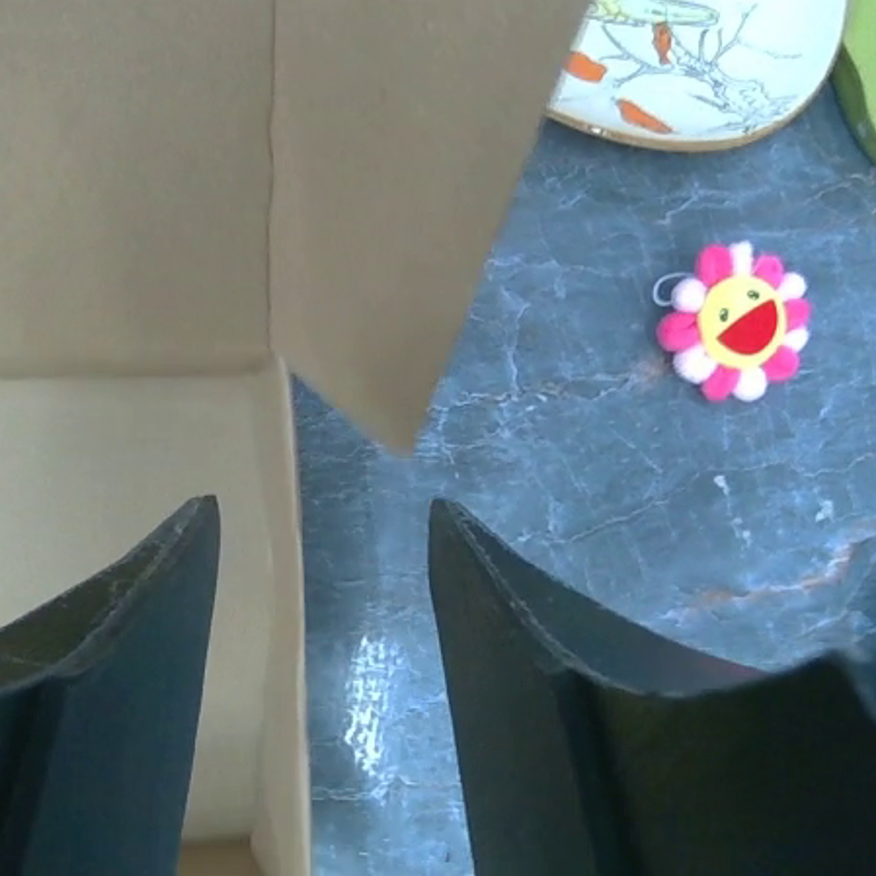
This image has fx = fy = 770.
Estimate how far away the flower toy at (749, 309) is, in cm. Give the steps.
Physical size ≈ 6.4 cm
Opposite edges: (694, 383), (784, 265)
Apparent size = √((784 - 694)² + (383 - 265)²) = 148 px
Distance = focal length × physical size / apparent size = 770 × 6.4 / 148 = 33.3 cm
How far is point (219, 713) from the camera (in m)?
0.293
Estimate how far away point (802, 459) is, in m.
0.331
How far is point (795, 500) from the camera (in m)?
0.327
